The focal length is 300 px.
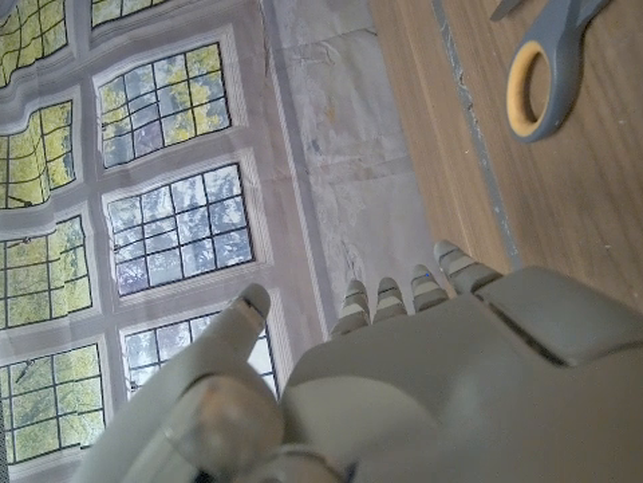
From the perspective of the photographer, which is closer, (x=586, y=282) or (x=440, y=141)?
(x=586, y=282)

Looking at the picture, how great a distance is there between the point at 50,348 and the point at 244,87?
1.971 ft

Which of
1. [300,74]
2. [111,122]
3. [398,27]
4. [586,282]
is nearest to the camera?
[586,282]

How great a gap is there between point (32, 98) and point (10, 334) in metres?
0.451

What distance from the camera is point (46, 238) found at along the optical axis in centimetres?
67.7

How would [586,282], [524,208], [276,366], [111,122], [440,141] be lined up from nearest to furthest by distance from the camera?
[586,282] → [524,208] → [440,141] → [276,366] → [111,122]

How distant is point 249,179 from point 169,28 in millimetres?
335

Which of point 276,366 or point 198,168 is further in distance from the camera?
point 198,168

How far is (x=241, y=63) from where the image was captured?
1.881 ft

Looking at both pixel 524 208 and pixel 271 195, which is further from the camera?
pixel 271 195

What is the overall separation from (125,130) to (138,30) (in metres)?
0.189

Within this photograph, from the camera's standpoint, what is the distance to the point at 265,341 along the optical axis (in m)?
0.501

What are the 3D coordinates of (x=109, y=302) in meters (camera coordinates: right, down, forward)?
(-0.387, 0.104, 0.580)

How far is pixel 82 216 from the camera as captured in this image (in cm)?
61.7

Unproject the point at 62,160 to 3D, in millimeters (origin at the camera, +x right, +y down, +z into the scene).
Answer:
(-514, -148, 644)

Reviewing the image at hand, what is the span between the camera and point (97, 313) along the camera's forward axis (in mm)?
586

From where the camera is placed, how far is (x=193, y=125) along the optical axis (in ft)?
1.882

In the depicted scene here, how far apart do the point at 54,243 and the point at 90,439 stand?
1.212ft

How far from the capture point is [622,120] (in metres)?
0.111

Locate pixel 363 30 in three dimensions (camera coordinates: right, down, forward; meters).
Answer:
(0.080, -0.354, 0.550)

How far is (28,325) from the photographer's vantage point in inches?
24.92

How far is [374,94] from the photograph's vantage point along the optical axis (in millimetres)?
530

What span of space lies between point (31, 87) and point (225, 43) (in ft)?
1.502
